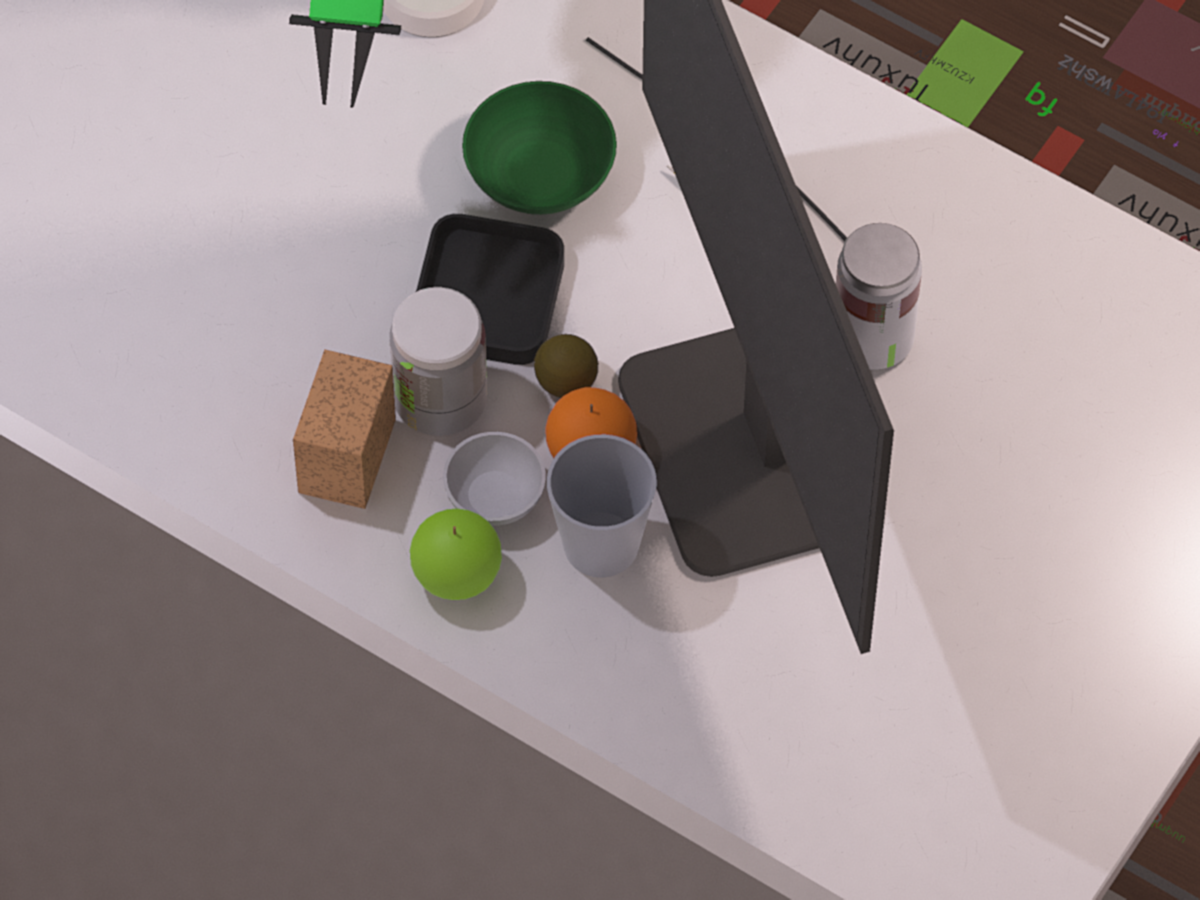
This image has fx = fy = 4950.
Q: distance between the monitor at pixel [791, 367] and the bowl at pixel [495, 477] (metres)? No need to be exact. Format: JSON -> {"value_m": 0.4}
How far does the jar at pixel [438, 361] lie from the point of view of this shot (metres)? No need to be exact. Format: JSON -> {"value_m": 4.0}
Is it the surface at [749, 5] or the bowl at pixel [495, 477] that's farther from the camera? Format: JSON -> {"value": "surface at [749, 5]"}
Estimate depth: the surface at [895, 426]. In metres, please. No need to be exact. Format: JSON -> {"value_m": 4.1}
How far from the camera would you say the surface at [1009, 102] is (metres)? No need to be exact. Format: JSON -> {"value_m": 5.2}
